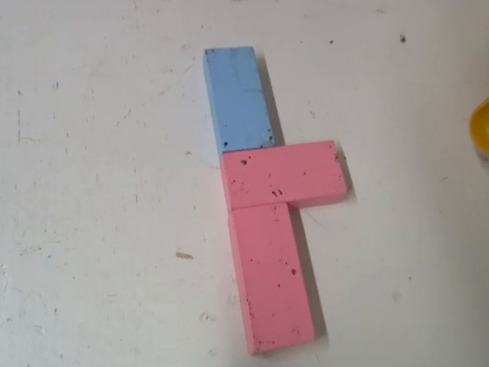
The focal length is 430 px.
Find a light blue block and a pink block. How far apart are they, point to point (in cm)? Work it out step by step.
Light blue block: at (231, 65), depth: about 23.8 cm
Pink block: at (278, 326), depth: about 18.8 cm
Gap in the image plane: about 11.9 cm
Depth gap = 23.8 - 18.8 = 5.0 cm
Total distance = sqrt(gap in the image plane^2 + depth gap^2) = sqrt(11.9^2 + 5.0^2) = 12.9 cm
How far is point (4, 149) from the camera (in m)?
0.215
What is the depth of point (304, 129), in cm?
24.6
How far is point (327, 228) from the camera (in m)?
0.225
